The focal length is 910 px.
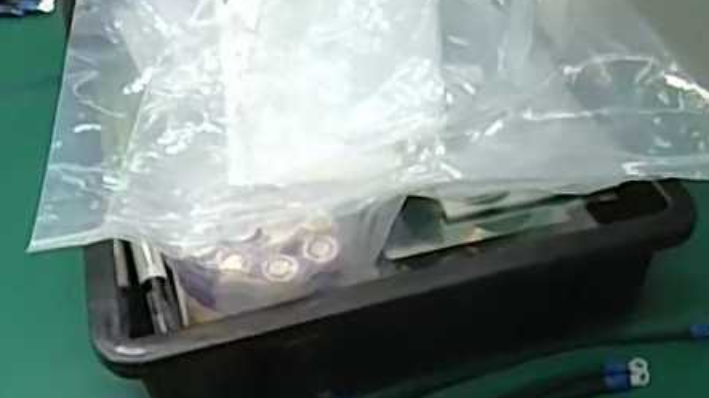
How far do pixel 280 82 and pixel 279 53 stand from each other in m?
0.031

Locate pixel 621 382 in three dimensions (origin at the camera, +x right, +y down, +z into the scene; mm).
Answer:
(133, 91, 456)

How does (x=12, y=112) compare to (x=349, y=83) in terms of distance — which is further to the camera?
(x=12, y=112)

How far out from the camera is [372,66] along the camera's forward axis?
514 millimetres

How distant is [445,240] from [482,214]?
0.079ft

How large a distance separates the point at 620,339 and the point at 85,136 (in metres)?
0.311

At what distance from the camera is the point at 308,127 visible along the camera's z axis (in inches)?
18.58

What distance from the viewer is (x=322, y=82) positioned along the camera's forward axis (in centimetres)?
50.0

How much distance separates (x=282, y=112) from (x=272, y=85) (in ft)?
0.082

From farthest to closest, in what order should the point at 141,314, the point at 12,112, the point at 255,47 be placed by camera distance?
the point at 12,112 → the point at 255,47 → the point at 141,314

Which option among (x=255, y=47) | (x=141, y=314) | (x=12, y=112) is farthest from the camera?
(x=12, y=112)

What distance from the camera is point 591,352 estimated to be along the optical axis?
1.554ft

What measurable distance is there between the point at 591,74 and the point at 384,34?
0.123 m

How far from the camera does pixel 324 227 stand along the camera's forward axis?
1.394ft

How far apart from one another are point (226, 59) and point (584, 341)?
0.821ft

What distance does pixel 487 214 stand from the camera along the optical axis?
1.547 ft

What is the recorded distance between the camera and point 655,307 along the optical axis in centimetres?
49.1

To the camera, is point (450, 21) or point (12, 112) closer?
point (450, 21)

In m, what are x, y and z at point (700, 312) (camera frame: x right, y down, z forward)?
(0.183, 0.060, 0.486)

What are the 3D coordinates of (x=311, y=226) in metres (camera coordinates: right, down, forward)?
(-0.020, 0.013, 0.425)

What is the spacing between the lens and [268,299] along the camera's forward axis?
404 millimetres

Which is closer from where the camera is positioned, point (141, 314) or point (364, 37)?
point (141, 314)

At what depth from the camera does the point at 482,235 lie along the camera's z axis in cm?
46.8
